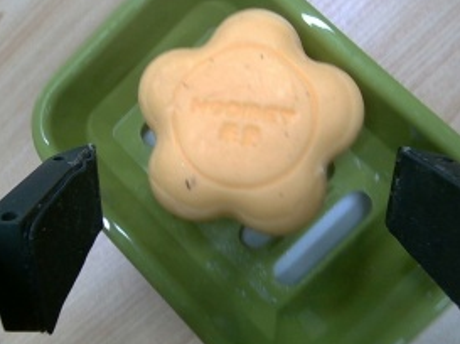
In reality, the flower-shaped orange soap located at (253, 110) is 2.2 inches wide.
